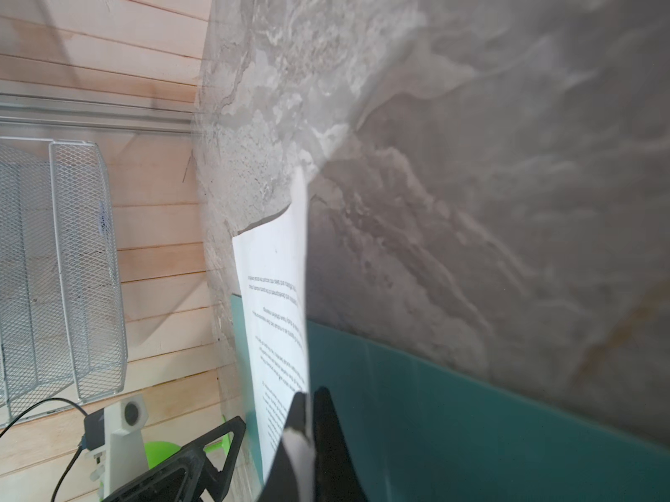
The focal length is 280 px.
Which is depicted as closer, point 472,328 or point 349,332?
point 472,328

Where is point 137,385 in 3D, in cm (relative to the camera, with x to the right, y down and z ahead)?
(-35.8, 22.9, 47.5)

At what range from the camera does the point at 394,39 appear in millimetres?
74

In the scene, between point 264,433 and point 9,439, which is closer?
point 264,433

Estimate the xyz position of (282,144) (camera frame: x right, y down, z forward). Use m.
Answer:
(-0.028, -0.051, 0.142)

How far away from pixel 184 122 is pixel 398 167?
547 millimetres

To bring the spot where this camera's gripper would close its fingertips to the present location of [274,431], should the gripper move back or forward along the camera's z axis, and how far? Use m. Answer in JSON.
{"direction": "forward", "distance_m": 0.112}

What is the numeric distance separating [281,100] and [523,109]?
11.4cm

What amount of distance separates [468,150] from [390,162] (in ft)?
0.074

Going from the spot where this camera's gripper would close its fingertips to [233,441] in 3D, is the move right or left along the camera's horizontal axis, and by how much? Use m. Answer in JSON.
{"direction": "left", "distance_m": 0.096}

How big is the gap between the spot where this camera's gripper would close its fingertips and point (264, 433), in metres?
0.172

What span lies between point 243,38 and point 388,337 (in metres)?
0.192

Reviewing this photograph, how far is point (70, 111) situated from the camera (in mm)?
398

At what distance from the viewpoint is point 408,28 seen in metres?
0.071

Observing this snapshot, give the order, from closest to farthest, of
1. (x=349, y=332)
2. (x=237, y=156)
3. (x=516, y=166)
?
(x=516, y=166)
(x=349, y=332)
(x=237, y=156)

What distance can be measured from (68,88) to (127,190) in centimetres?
15.9

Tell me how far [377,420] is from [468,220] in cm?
6.9

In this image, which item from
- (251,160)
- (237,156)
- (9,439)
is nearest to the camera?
(251,160)

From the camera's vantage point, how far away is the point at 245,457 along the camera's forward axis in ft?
1.035

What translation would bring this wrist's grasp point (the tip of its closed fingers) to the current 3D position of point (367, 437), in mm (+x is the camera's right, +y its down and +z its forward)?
(23, 13, 9)

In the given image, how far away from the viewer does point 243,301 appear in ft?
0.812

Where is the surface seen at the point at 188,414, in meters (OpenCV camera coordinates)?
(-0.286, 0.297, 0.521)

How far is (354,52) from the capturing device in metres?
0.088

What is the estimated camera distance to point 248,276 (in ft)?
0.736

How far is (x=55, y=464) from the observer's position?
415 millimetres

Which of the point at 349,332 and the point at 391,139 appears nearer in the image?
the point at 391,139

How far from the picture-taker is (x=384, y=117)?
0.081 metres
